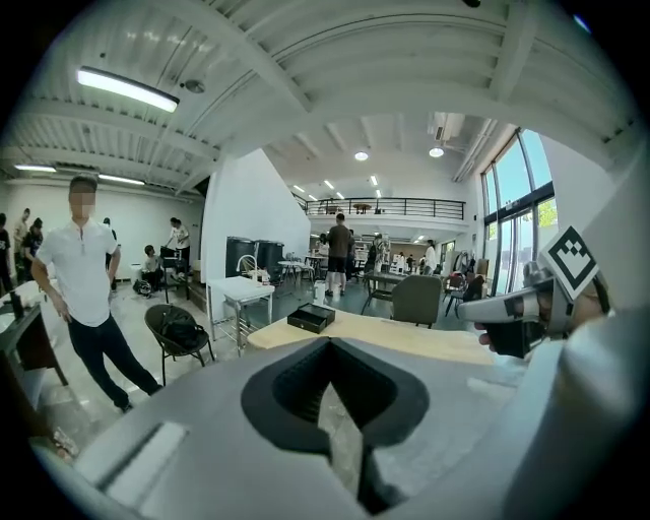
sensor-to-point <244, 177> distance:
2.7 meters
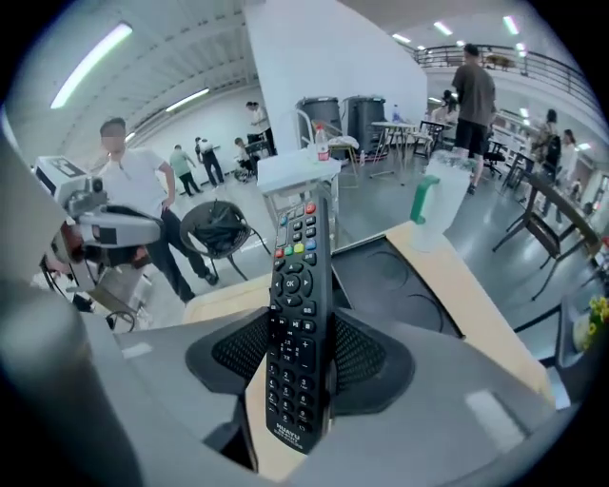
sensor-to-point <346, 201> distance:
1.4 meters
